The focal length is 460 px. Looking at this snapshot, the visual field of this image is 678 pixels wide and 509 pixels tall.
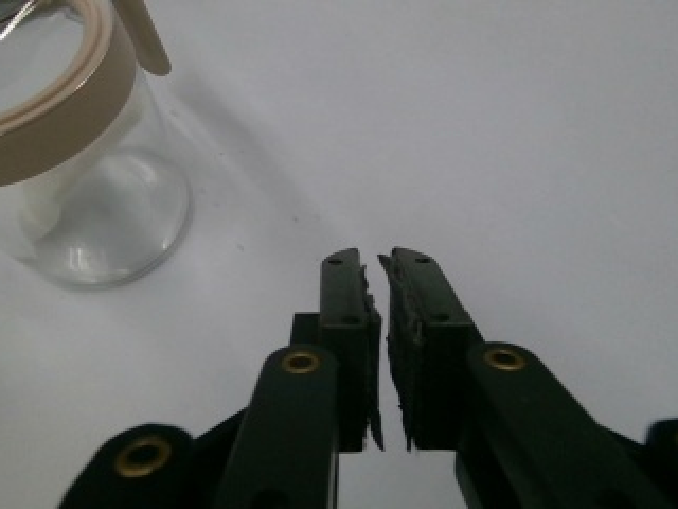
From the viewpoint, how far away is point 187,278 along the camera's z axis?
7.69 inches

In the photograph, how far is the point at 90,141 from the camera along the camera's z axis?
0.444ft

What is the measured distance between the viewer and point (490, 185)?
0.22 meters

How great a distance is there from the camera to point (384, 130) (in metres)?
0.23

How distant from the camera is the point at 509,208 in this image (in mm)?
214

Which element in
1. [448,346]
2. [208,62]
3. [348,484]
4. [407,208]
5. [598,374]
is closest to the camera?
[448,346]

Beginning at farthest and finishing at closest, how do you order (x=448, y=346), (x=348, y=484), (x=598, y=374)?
(x=598, y=374) → (x=348, y=484) → (x=448, y=346)

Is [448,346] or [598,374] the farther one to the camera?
[598,374]

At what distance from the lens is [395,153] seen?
0.746 ft

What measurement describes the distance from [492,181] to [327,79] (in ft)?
0.34

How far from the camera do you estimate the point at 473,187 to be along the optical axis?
8.63 inches

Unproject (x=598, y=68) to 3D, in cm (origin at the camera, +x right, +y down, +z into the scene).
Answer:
(14.6, -10.4, 25.8)

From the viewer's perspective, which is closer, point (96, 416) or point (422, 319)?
point (422, 319)

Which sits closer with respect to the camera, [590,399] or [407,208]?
[590,399]

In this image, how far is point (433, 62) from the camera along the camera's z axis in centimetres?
25.6

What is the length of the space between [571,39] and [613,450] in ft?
0.93

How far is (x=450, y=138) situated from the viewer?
0.23 m

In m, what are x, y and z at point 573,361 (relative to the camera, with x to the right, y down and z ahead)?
(0.093, 0.042, 0.182)

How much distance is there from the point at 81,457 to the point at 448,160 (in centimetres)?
19.9

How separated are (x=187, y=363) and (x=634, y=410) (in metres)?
0.17

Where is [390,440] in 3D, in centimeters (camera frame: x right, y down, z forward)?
(1.9, 6.7, 16.6)

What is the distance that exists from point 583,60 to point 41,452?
1.054 ft

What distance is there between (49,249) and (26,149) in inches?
2.37
